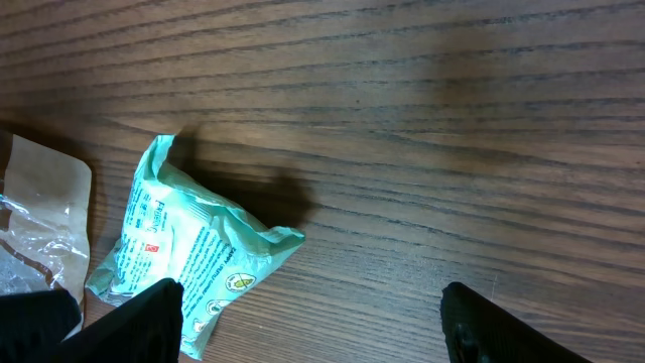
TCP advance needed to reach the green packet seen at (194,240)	3.7 centimeters.
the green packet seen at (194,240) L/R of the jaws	Left.
